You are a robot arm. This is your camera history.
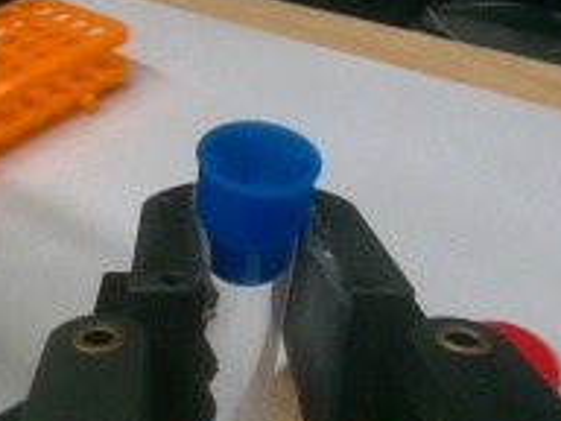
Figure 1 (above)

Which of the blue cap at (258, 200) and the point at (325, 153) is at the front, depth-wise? The blue cap at (258, 200) is nearer the lens.
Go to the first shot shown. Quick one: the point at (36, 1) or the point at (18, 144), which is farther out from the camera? The point at (36, 1).
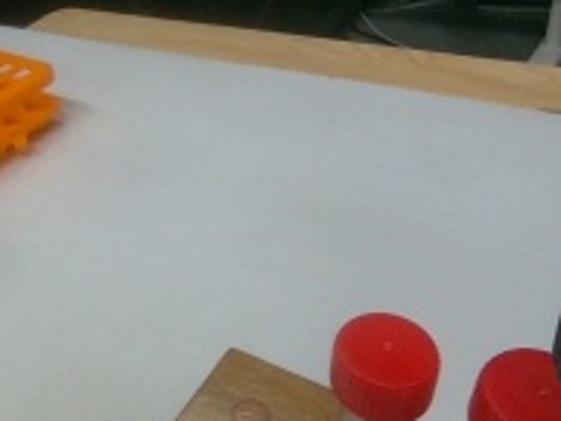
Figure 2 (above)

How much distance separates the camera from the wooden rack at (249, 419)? About 17.0 cm.
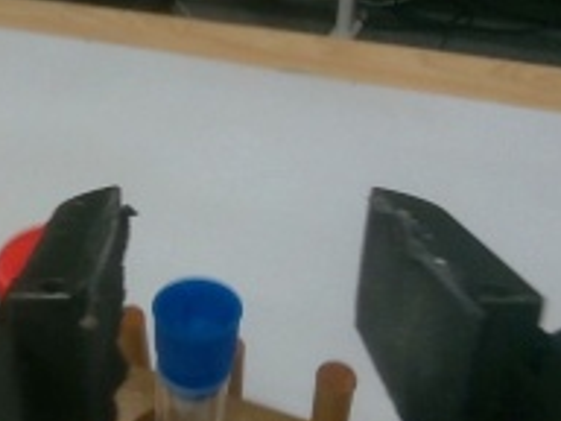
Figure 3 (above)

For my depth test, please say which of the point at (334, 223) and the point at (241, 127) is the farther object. The point at (241, 127) is the more distant one.
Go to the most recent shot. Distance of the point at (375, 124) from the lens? That's 38.8 cm.
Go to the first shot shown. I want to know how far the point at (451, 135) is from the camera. It's about 41.6 cm away.
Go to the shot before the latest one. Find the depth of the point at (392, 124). About 42.9 cm from the camera.
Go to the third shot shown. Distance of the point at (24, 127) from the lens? Roughly 37.3 cm from the viewpoint.
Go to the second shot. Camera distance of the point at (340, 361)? That's 12.8 cm.
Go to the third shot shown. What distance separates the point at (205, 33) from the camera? I'd say 51.2 cm.
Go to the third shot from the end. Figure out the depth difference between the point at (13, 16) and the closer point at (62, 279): It's 15.2 cm deeper.
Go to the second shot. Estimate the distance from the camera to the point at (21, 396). That's 28.0 cm.
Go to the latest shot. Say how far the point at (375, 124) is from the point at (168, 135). Somewhere around 12.3 cm.
